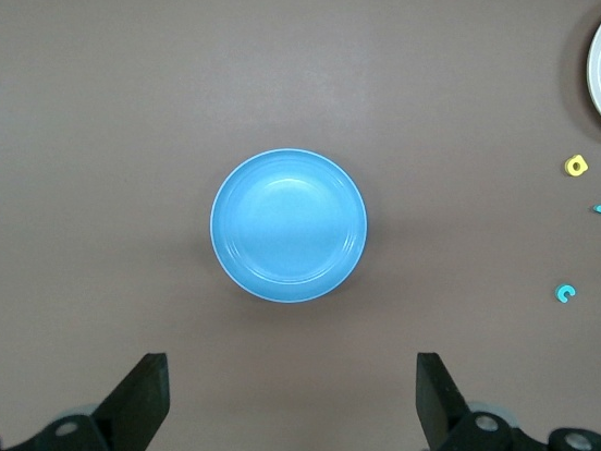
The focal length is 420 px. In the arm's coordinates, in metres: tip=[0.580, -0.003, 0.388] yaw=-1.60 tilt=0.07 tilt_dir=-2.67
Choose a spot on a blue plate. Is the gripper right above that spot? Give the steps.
Blue plate: pixel (289, 220)
Where the gripper would land: (302, 206)
Gap right in the picture ≈ -0.018 m
Gap up in the picture ≈ -0.019 m
Picture right, in the arm's axes = (cos(yaw), sin(yaw)) = (cos(-1.60), sin(-1.60)) = (-0.029, -1.000)
Picture up, in the arm's axes = (-sin(yaw), cos(yaw)) = (1.000, -0.029)
Move = gap right × picture right + gap up × picture up = -0.018 × (-0.029, -1.000) + (-0.019) × (1.000, -0.029) = (-0.018, 0.019) m
Goal = tip + move = (0.580, -0.003) + (-0.018, 0.019) = (0.562, 0.016) m
Distance to move = √((-0.018)² + 0.019²) = 0.026 m
Lined up (within 0.02 m)? 0.026 ≥ 0.02, so no
